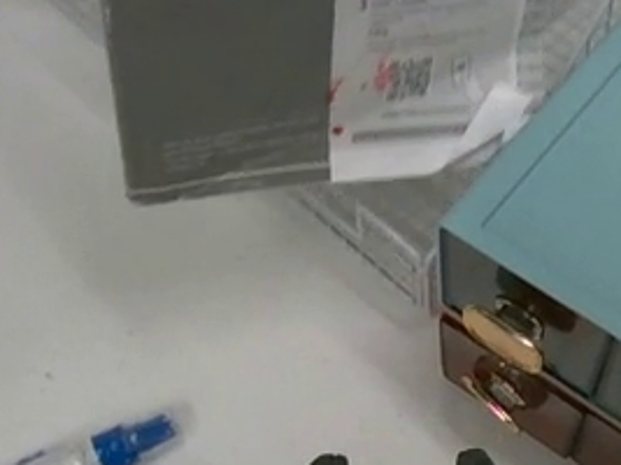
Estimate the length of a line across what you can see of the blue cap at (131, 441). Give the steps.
Real span ≈ 4.0 cm
Edges: (98, 459), (173, 421)
Span in the image = √((173 - 98)² + (459 - 421)²) = 84 px
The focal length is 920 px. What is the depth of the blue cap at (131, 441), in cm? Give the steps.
Depth = focal length · real span / span in the image = 920 · 4.0 / 84 = 43.8 cm
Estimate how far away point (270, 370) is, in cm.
49.5
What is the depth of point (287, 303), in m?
0.513
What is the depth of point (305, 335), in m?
0.504
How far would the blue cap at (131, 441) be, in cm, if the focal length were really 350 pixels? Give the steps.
Depth = focal length · real span / span in the image = 350 · 4.0 / 84 = 16.7 cm
